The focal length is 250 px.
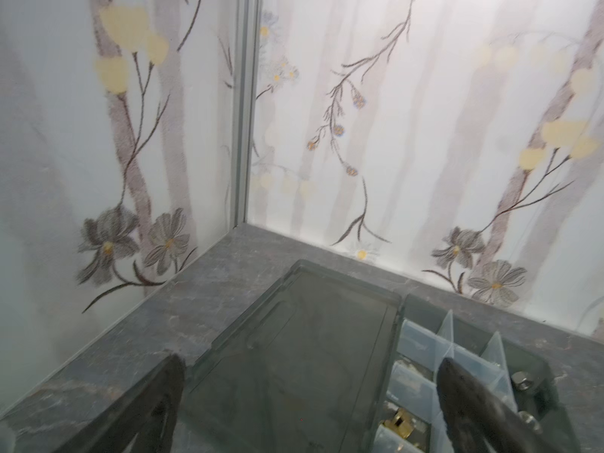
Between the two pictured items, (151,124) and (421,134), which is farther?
(421,134)

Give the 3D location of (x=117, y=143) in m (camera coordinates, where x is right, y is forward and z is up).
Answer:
(-0.224, 0.311, 0.095)

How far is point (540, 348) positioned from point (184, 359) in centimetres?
55.8

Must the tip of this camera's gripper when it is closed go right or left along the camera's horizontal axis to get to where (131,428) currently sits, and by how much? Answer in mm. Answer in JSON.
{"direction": "left", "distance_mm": 51}

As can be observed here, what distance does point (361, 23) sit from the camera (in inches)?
16.61

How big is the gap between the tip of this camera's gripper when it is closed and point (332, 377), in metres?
0.256

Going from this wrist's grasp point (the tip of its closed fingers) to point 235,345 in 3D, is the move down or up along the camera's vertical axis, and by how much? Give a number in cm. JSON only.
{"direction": "down", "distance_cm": 9.4}

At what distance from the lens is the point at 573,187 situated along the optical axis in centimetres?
42.6

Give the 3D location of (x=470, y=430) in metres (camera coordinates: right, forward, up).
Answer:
(0.049, 0.073, -0.055)

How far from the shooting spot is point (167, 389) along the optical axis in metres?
0.090

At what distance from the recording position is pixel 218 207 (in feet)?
1.739

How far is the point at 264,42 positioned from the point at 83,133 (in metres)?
0.351

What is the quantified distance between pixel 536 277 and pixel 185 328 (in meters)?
0.635

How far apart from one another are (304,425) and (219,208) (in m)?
0.395

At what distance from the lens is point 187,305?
14.56 inches

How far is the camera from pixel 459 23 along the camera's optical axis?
0.386 metres

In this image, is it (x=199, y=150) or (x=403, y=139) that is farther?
(x=403, y=139)

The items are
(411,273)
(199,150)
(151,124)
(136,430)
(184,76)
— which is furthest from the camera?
(411,273)

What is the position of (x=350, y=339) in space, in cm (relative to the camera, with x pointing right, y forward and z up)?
(7.2, 36.7, -15.3)

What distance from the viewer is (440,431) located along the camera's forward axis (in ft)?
0.878

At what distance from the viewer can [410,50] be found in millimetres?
418

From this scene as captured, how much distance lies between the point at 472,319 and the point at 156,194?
1.862 ft

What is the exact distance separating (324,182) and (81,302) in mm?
434

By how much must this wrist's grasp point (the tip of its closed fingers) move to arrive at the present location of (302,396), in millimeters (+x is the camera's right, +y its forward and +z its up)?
(-1, 197, -133)

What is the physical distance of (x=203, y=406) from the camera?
26.7cm

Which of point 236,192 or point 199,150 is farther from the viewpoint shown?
point 236,192

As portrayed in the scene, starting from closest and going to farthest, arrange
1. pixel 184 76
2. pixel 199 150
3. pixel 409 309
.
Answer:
pixel 184 76 → pixel 409 309 → pixel 199 150
